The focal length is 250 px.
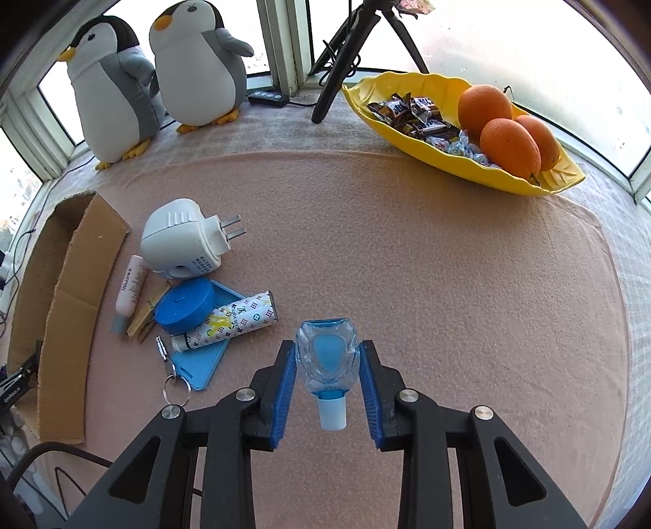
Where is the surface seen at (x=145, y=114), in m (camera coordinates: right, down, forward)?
(-0.281, -0.262, 0.247)

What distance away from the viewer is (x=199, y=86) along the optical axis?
0.22 metres

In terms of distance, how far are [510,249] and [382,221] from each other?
124 millimetres

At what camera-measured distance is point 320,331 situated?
0.377 ft

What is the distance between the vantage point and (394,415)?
0.07 m

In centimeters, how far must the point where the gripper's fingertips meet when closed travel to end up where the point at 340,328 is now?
2.1

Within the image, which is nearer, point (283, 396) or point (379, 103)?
point (283, 396)

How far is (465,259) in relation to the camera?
0.18 m

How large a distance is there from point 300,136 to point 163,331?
0.25 meters

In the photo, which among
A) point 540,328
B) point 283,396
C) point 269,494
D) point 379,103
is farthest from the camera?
point 379,103

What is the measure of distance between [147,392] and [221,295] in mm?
107

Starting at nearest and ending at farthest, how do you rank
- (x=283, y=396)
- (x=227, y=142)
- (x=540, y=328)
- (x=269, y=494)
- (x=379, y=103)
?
(x=283, y=396) → (x=269, y=494) → (x=540, y=328) → (x=379, y=103) → (x=227, y=142)

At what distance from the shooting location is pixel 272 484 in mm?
126

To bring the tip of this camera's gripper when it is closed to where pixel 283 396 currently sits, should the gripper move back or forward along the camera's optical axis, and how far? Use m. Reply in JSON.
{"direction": "back", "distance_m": 0.049}

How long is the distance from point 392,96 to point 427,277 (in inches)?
8.99

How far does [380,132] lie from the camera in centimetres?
19.2

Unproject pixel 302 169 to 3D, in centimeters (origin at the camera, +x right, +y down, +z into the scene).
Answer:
(-2.3, -11.0, 22.7)

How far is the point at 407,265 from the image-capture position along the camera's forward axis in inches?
7.17

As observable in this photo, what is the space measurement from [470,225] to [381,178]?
93 mm

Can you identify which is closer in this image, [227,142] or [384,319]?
[384,319]

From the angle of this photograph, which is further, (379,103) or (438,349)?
(379,103)

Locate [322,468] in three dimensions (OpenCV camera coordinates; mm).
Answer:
(-3, 120, 131)

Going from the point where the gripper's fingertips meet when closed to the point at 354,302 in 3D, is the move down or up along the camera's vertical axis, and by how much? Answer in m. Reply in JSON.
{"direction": "up", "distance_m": 0.023}

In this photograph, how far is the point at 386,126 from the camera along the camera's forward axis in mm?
170

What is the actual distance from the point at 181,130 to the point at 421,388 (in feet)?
1.42

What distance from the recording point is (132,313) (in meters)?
0.17

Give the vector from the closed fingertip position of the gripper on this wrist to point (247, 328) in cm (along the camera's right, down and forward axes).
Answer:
(-5.2, -0.8, 2.6)
